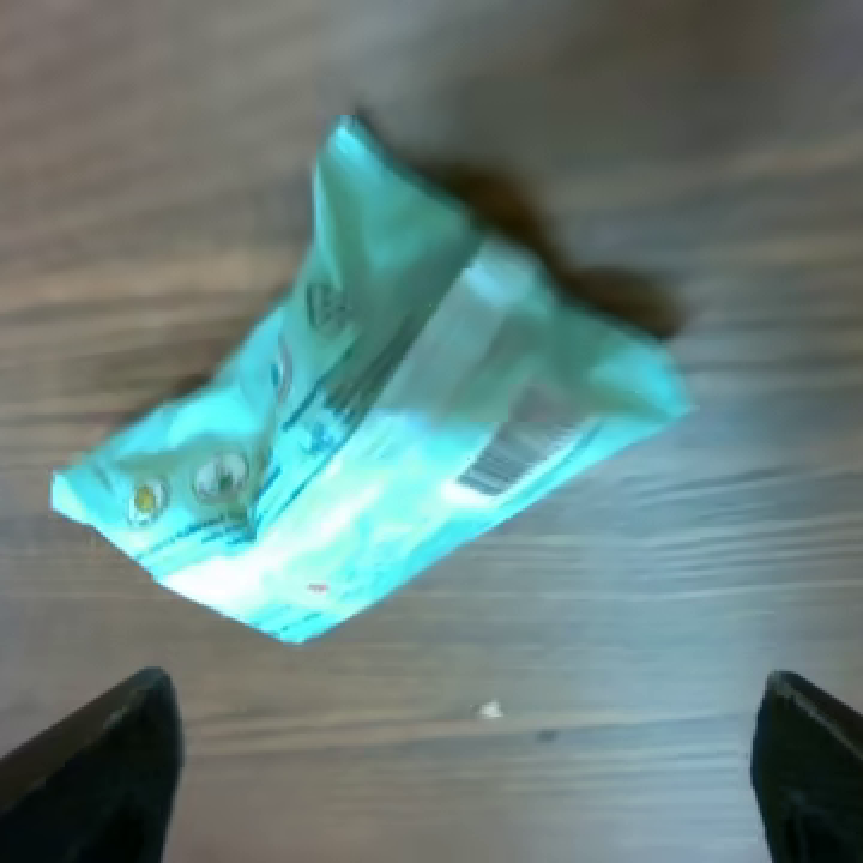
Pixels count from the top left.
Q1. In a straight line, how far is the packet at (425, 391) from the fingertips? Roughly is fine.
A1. 62 millimeters.

